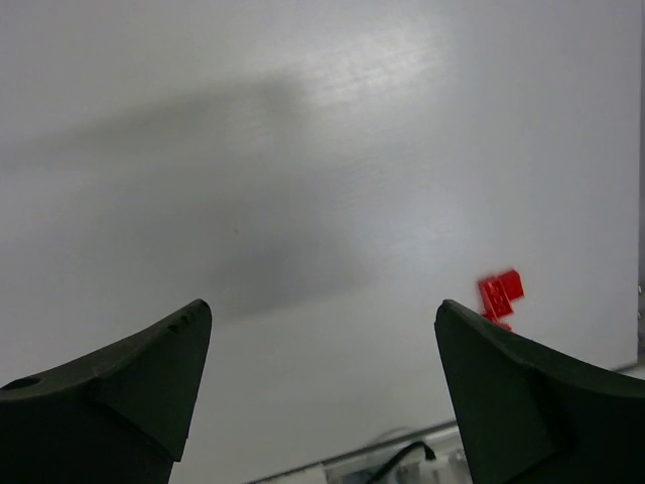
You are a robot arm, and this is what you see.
### Not the pixel distance, the real one: how far is the point at (116, 70) from the point at (558, 196) (mm)?
roughly 327 mm

### Tell me how far into the scene the point at (84, 254) sits, measured from the camera. Answer in mm.
Its depth is about 281 mm.

### Range to the point at (195, 291) (mm)?
About 301 mm.

### The point at (44, 199) to the point at (84, 254), how far (mm)?
Best guess: 45 mm.

### For this image, determine the depth of the point at (543, 133). Answer in mm.
I'd estimate 289 mm.

### the point at (116, 70) further than 100 mm from cam
Answer yes or no.
yes

### If I'm looking through this camera, how far away is the point at (558, 196) (mm)?
Its depth is about 307 mm.

### From this vantage point, how far off is the point at (44, 199) (mm)?
About 265 mm from the camera.

